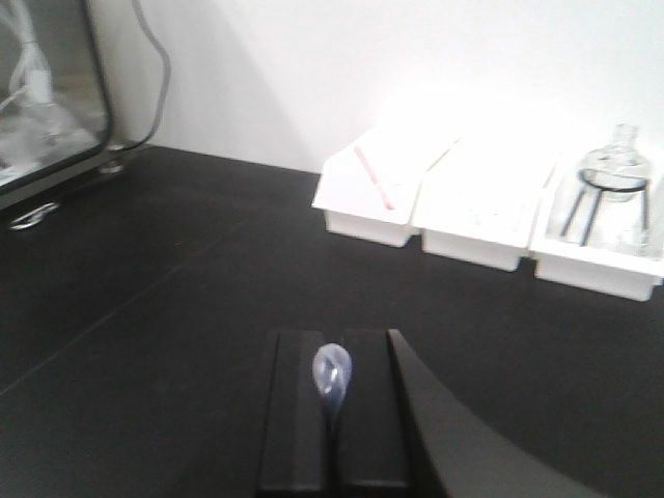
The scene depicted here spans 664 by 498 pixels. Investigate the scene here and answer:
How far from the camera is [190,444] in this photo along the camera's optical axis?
47.1 cm

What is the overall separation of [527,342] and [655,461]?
0.532 ft

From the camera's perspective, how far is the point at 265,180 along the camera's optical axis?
1011 millimetres

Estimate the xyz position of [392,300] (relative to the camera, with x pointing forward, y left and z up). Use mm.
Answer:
(647, -77, -85)

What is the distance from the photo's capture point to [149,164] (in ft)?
3.66

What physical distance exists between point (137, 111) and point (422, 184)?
78.0 centimetres

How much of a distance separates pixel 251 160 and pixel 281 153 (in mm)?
85

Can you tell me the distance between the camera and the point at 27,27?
0.86 m

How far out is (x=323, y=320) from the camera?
618 mm

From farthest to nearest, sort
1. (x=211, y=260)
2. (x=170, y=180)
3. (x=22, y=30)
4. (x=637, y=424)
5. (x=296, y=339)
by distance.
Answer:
(x=170, y=180)
(x=22, y=30)
(x=211, y=260)
(x=637, y=424)
(x=296, y=339)

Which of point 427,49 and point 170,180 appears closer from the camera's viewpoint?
point 427,49

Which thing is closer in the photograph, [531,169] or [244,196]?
[531,169]

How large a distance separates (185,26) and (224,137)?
0.747ft

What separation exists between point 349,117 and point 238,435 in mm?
888

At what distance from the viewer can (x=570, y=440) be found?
45.7 centimetres

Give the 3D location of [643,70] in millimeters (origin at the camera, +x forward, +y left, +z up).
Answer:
(688, -416, 217)

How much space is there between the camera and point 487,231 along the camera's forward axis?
2.175ft

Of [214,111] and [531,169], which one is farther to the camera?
[214,111]

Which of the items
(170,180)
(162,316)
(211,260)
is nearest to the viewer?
(162,316)

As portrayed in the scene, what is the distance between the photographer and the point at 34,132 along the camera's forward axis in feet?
2.99

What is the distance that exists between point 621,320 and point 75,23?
977 millimetres

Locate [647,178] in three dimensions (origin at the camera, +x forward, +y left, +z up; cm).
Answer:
(62.4, -38.1, 6.5)

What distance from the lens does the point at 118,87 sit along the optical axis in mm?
1190
